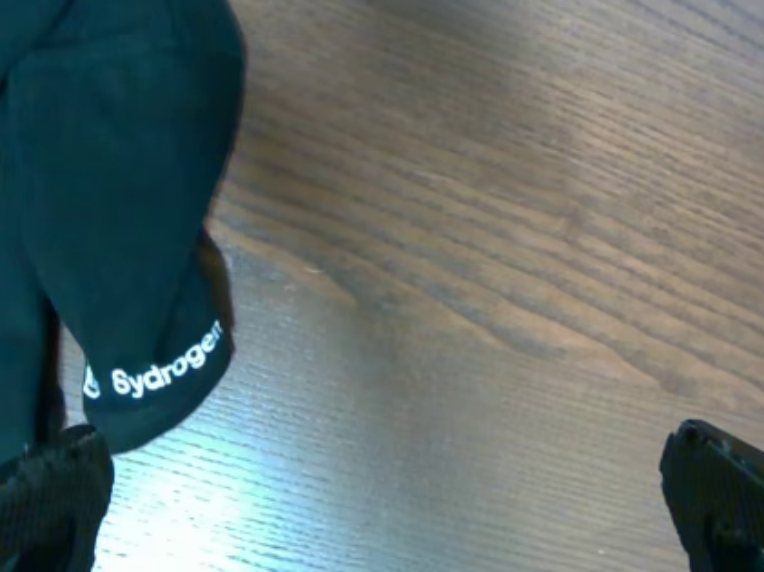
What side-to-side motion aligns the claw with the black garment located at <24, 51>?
Left by 15.1 centimeters

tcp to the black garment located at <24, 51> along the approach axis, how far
Roughly 18.1 centimeters

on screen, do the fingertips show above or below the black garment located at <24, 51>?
Below

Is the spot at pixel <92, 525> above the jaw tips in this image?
No

